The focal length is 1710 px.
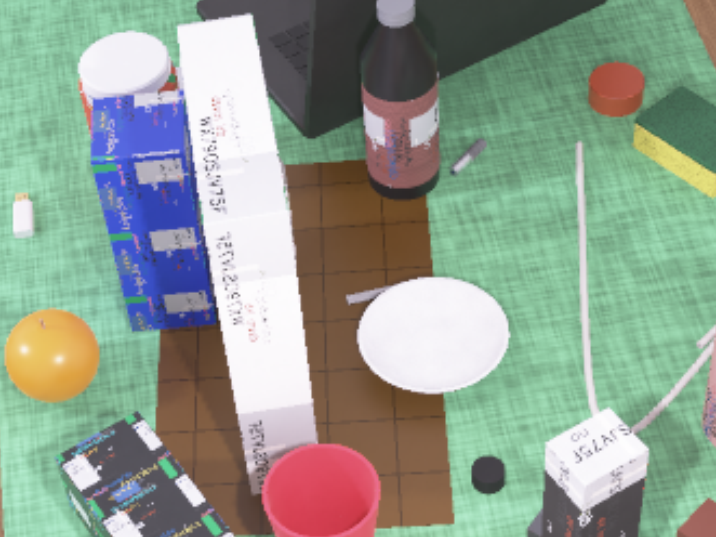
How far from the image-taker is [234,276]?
1119 millimetres

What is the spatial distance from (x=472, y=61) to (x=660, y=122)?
20.0 cm

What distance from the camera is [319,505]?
124.6 centimetres

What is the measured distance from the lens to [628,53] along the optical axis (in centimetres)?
161.2

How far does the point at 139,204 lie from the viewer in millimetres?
1309

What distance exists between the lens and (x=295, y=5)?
167.0 centimetres

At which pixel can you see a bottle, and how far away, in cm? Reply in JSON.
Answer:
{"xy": [401, 102], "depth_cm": 141.8}

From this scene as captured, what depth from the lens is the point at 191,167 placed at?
4.335 ft

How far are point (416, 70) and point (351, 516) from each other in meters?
0.377

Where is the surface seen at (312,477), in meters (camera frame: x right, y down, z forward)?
(-0.032, 0.150, 1.226)

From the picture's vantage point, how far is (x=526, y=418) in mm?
1338

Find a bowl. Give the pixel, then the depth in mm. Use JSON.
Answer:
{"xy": [433, 334], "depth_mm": 1394}

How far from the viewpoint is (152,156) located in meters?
1.273

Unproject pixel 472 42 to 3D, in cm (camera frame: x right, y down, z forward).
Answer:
(10.3, -20.4, 158.0)
